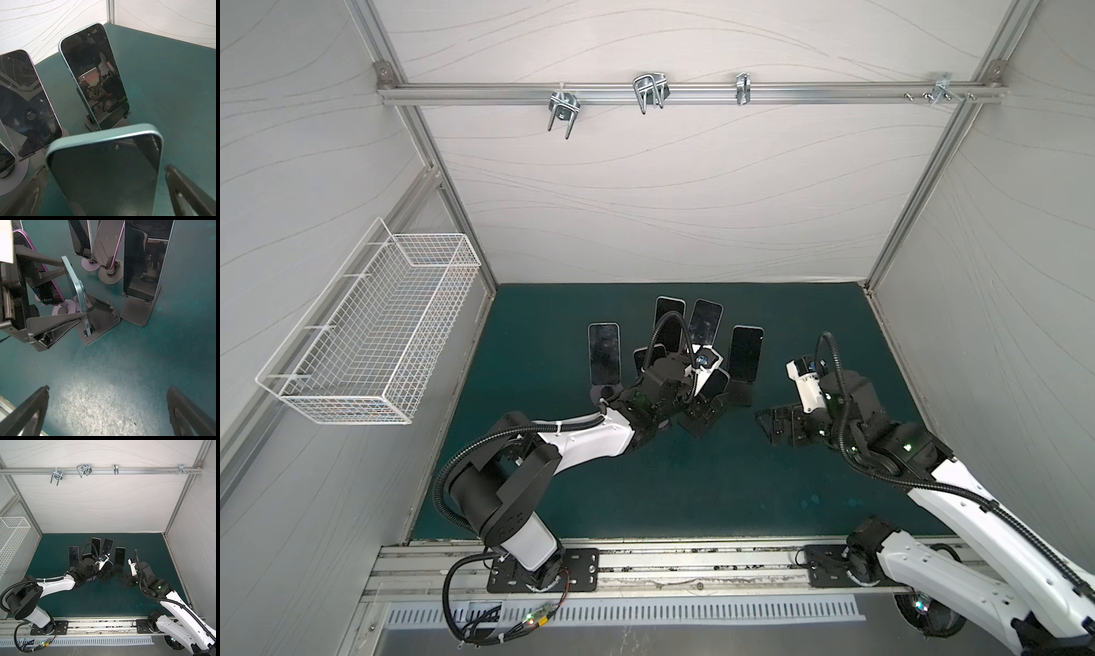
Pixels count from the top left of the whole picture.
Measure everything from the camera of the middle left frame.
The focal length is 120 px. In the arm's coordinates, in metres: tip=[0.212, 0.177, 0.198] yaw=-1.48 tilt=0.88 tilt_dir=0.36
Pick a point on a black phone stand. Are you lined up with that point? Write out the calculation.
Black phone stand: at (102, 324)
Spot straight below the gripper: (132, 380)
Error right in the picture ≈ -0.065 m
Error up in the picture ≈ 0.125 m
Picture right, in the arm's axes = (cos(yaw), sin(yaw)) = (cos(-1.48), sin(-1.48)) = (0.091, -0.996)
Picture up, in the arm's axes = (-sin(yaw), cos(yaw)) = (0.996, 0.091)
Move = error right × picture right + error up × picture up = -0.065 × (0.091, -0.996) + 0.125 × (0.996, 0.091) = (0.119, 0.076) m
Target = tip + move = (0.212, 0.177) + (0.119, 0.076) = (0.331, 0.253) m
Distance to move = √(0.119² + 0.076²) = 0.141 m
Lined up (within 0.02 m)? 0.141 ≥ 0.02, so no
